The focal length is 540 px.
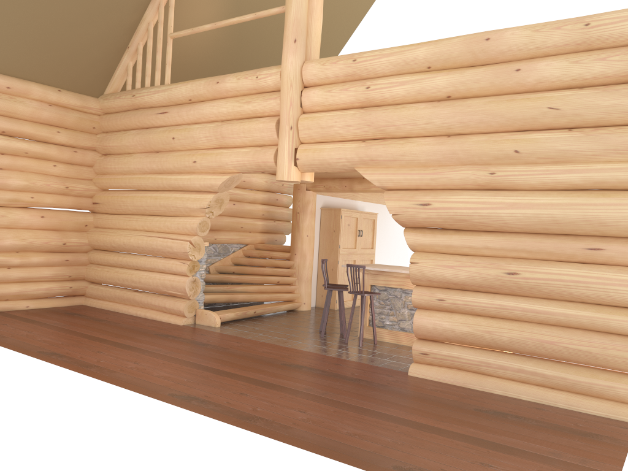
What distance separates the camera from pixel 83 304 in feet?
37.8

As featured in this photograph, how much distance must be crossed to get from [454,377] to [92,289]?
794 cm

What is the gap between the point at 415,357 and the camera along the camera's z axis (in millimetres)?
7236

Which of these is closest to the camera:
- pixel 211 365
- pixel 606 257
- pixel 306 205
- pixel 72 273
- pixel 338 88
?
pixel 606 257

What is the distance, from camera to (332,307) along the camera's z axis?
12941 millimetres

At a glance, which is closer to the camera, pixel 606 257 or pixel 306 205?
pixel 606 257

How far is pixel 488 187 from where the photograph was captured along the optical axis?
22.5 ft

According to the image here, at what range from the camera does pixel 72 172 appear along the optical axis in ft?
36.7

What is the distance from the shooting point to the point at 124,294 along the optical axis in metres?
10.9

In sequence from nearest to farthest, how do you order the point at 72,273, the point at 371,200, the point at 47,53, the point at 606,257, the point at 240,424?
the point at 240,424, the point at 606,257, the point at 47,53, the point at 72,273, the point at 371,200

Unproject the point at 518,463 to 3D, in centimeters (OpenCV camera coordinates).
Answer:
(169, 189, 449)

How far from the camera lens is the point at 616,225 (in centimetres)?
591

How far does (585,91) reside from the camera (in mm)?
6184

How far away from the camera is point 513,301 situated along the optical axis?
6544 millimetres

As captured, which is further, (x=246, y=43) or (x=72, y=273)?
(x=246, y=43)

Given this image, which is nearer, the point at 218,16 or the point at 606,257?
the point at 606,257

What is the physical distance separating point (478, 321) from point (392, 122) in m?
2.90

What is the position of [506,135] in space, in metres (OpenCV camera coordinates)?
(2.36, -1.22, 6.68)

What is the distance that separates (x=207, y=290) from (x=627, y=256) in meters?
7.73

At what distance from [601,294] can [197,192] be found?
22.2ft

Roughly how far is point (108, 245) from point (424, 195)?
6858 mm

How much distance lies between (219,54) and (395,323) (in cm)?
762

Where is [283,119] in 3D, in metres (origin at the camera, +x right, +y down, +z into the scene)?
(-0.47, -1.81, 8.51)
